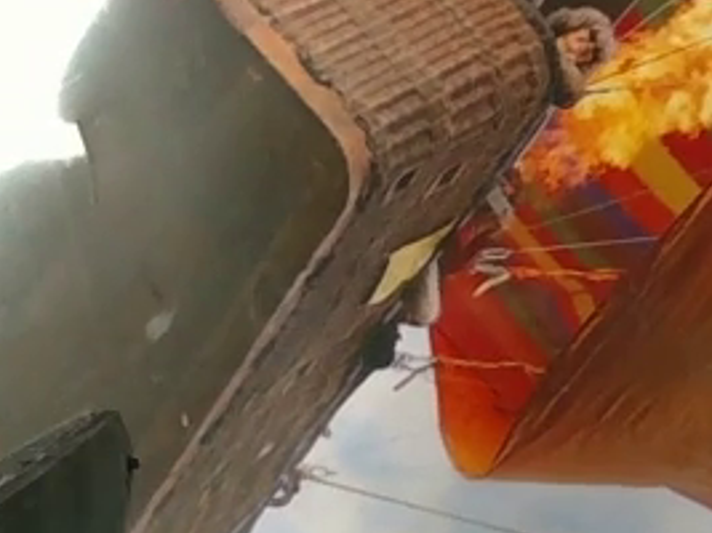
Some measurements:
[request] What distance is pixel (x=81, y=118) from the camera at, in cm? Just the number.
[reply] 22.7
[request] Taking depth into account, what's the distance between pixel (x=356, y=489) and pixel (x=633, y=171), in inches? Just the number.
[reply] 3.3
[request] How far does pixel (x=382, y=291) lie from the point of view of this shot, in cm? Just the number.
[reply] 22.2
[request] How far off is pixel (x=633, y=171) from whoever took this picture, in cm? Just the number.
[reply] 21.9
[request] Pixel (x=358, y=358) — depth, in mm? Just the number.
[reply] 226
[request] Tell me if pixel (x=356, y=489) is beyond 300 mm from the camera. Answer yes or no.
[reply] no
